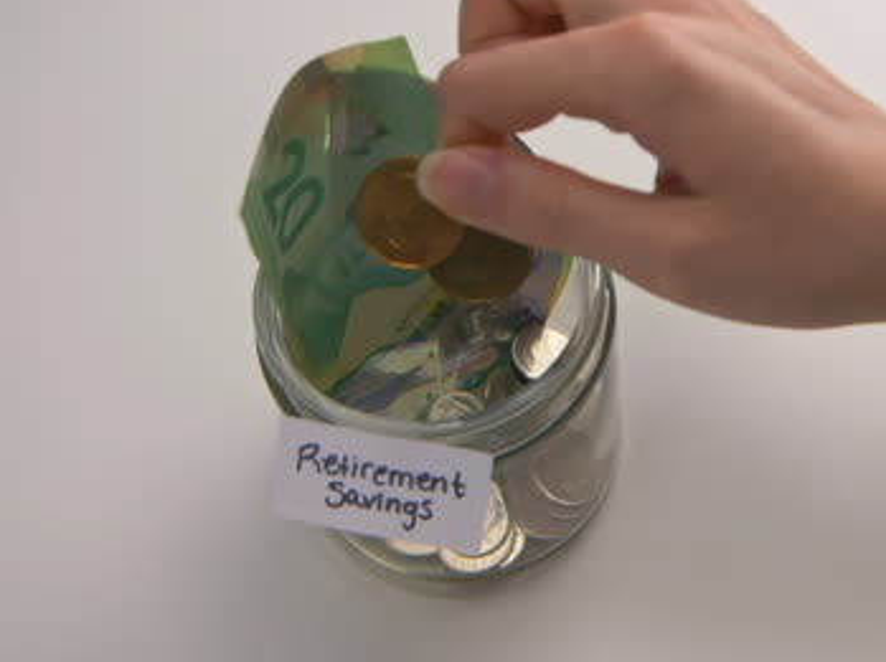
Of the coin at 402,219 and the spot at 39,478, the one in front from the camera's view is the coin at 402,219.
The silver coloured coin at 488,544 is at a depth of 43.9 centimetres.
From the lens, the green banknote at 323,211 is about 39.0 centimetres away.
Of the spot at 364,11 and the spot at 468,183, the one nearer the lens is the spot at 468,183.
